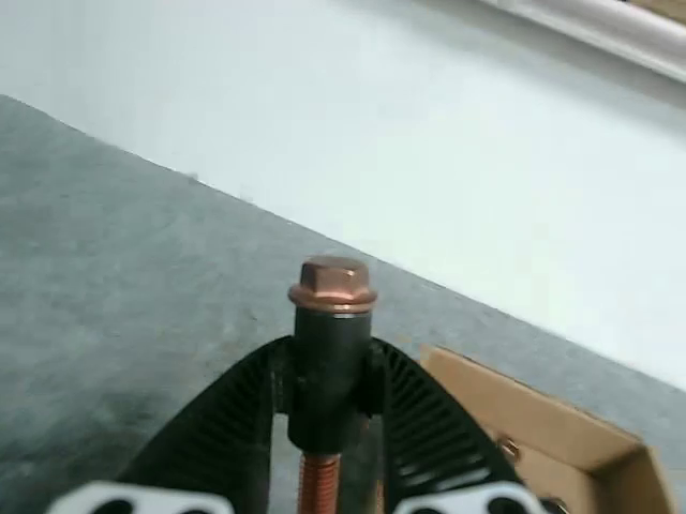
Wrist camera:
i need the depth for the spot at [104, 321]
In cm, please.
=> The camera is 28.1 centimeters from the spot at [104, 321].
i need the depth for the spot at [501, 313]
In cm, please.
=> The camera is 45.9 centimeters from the spot at [501, 313].
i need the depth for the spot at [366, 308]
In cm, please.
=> The camera is 12.2 centimeters from the spot at [366, 308].
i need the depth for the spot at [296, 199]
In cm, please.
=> The camera is 46.5 centimeters from the spot at [296, 199].
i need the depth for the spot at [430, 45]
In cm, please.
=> The camera is 38.7 centimeters from the spot at [430, 45].
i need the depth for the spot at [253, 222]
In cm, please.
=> The camera is 44.5 centimeters from the spot at [253, 222].
